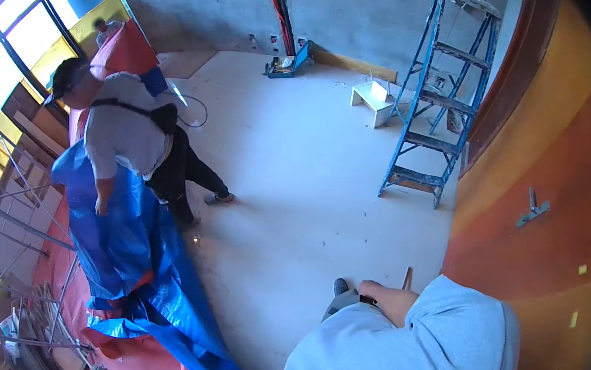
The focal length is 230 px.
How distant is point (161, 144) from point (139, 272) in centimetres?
101.8

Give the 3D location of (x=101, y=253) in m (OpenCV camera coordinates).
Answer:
(-1.556, 0.516, 1.300)

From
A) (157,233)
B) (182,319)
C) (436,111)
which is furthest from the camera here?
(436,111)

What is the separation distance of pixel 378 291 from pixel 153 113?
109.8cm

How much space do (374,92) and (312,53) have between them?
111.2cm

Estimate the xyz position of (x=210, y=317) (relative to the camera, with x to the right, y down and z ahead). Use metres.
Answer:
(-0.563, 0.883, 1.287)

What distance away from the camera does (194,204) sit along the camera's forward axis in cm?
186.4

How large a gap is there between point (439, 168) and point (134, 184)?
3.083 m

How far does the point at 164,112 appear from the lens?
35.34 inches

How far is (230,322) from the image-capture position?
1472mm

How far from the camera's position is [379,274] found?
1.512 m

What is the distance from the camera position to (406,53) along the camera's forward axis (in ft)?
6.866

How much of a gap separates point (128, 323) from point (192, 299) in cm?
50.5

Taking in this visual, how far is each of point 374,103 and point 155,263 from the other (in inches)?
87.00

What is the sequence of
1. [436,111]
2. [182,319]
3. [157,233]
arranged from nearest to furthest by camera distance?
[182,319], [157,233], [436,111]

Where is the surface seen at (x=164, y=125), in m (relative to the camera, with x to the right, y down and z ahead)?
(-0.609, -0.294, 0.932)

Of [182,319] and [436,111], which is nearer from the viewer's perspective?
[182,319]

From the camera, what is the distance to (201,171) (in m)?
1.503

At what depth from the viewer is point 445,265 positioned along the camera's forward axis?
1324mm

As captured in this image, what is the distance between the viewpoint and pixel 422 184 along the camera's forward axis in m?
1.501

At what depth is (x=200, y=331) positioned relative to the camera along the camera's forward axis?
1.178 m

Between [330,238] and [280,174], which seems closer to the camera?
[330,238]

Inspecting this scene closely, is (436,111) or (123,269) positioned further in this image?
(436,111)
